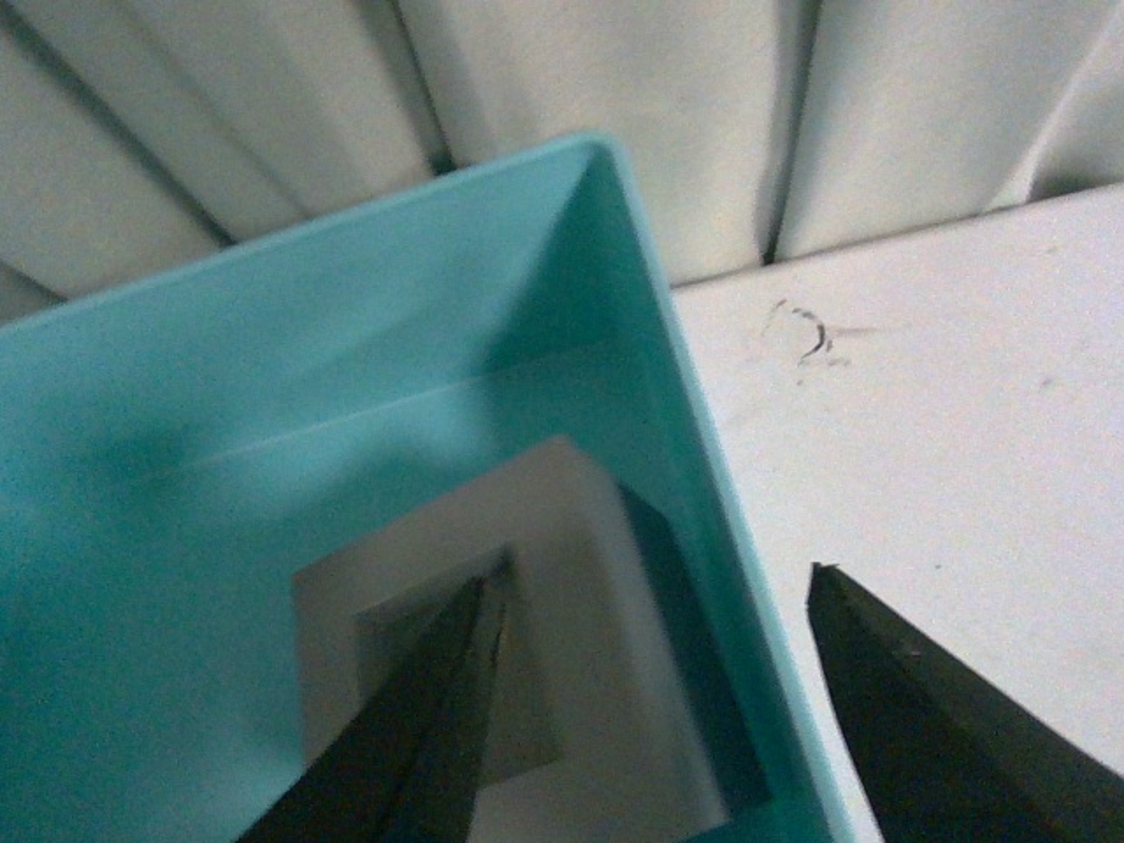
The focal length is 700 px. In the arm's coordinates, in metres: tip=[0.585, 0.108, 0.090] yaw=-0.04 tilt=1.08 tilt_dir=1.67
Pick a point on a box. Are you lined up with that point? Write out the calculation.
Box: at (216, 420)
Going straight down, the gripper lands at: (673, 687)
Gap right in the picture: about -0.194 m
Gap up in the picture: about 0.123 m
Picture right, in the arm's axes = (cos(yaw), sin(yaw)) = (cos(-0.04), sin(-0.04)) = (0.999, -0.040)
Picture up, in the arm's axes = (-sin(yaw), cos(yaw)) = (0.040, 0.999)
Move = gap right * picture right + gap up * picture up = -0.194 * (0.999, -0.040) + 0.123 * (0.040, 0.999) = (-0.189, 0.131) m
Target = tip + move = (0.585, 0.108) + (-0.189, 0.131) = (0.396, 0.239) m
Distance to move = sqrt((-0.189)^2 + 0.131^2) = 0.230 m
Lined up (within 0.02 m)? 0.230 >= 0.02, so no
